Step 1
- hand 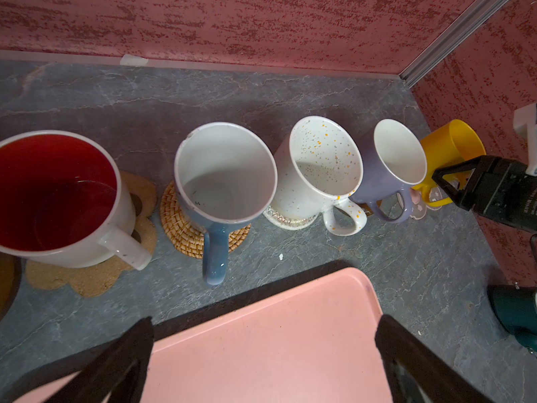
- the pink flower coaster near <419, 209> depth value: 41 cm
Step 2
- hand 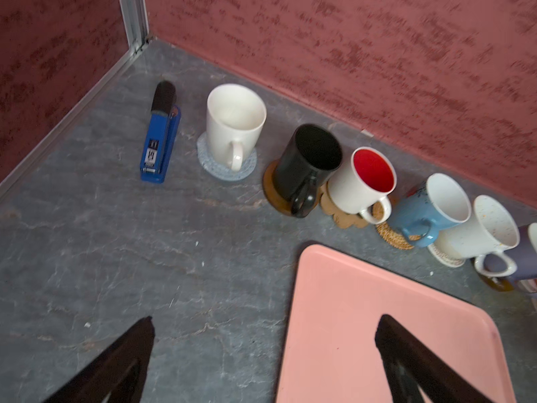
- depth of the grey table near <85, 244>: 28 cm
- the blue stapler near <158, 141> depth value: 33 cm
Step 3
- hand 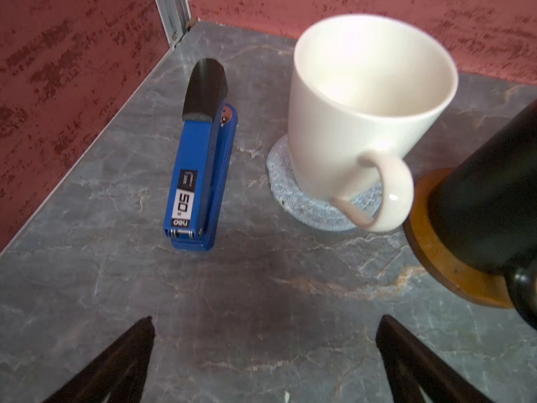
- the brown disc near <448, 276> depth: 17 cm
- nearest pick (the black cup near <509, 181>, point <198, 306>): the black cup near <509, 181>
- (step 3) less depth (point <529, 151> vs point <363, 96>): point <529, 151>
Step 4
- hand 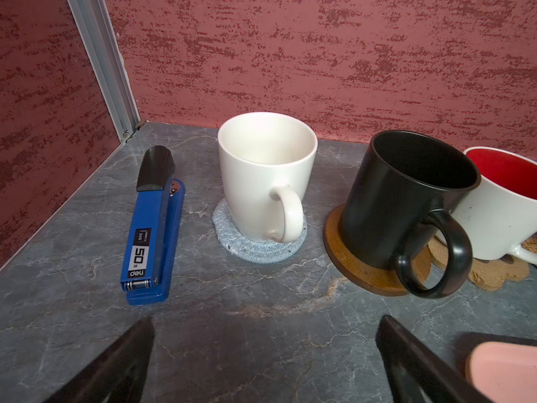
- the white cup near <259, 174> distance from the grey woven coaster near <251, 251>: 10 cm
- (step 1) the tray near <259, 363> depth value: 24 cm
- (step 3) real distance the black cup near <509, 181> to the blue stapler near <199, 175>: 19 cm
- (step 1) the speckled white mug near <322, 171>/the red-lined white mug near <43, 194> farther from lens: the speckled white mug
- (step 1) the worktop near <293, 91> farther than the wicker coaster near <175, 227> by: 14 cm
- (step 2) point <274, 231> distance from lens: 37 cm
